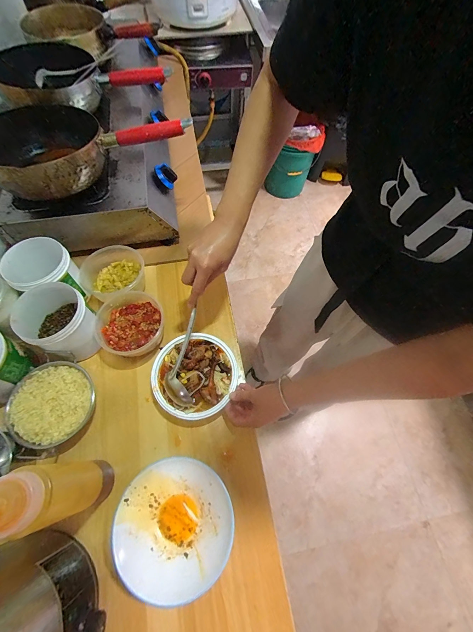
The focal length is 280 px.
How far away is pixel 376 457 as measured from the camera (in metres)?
1.169

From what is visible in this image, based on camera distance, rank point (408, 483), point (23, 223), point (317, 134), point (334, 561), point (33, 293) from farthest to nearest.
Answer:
point (317, 134) > point (408, 483) > point (334, 561) > point (23, 223) > point (33, 293)

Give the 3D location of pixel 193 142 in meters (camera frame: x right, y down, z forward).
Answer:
(-0.128, -0.513, 0.812)

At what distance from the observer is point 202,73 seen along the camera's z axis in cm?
114.9

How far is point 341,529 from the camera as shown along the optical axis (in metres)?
1.054

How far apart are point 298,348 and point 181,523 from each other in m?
0.638

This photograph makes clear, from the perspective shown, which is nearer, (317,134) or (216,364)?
(216,364)

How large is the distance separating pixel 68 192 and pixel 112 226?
0.361 feet

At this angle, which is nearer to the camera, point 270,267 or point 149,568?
point 149,568

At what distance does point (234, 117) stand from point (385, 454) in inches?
83.76

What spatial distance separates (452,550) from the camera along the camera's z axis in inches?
40.33

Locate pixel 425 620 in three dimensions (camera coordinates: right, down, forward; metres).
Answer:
(0.645, 1.039, 0.941)

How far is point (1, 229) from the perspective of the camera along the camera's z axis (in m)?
0.547

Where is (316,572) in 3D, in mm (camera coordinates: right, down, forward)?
(287, 917, 984)

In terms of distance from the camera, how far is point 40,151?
0.598 metres

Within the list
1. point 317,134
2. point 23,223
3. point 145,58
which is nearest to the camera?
point 23,223

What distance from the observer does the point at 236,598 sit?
0.408 meters

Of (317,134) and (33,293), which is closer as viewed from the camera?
(33,293)

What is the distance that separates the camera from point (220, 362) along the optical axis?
20.25 inches

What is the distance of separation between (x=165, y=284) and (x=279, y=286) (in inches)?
37.91

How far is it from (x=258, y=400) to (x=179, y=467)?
0.165m

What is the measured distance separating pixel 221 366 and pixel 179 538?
0.274 m

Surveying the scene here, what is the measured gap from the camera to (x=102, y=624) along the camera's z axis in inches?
14.07
